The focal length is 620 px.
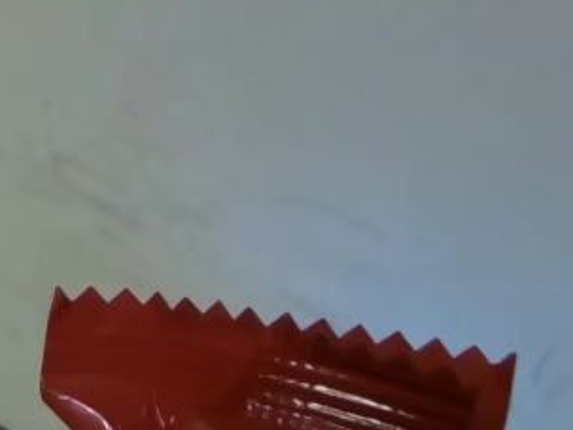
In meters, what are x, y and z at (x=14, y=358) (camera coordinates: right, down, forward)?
(-0.136, 0.072, 0.293)

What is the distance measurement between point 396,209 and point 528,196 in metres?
0.040

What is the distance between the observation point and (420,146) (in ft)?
0.647

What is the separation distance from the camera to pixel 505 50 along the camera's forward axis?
0.596 ft

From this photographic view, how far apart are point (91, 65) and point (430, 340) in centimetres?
16.0

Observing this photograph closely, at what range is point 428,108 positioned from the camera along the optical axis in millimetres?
193

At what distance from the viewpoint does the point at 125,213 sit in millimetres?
246

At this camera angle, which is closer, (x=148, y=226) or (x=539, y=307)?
(x=539, y=307)

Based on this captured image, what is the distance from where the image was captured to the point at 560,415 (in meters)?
0.211

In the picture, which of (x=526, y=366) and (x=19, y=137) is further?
(x=19, y=137)

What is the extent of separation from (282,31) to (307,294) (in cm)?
9.2

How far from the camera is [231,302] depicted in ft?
0.782

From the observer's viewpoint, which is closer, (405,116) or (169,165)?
(405,116)

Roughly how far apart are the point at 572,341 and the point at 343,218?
0.084m

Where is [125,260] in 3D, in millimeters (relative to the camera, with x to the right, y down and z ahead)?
(-68, 19, 253)

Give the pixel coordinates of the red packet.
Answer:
[275,421]

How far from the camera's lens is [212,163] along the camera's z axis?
225 millimetres

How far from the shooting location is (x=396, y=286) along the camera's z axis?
0.709ft
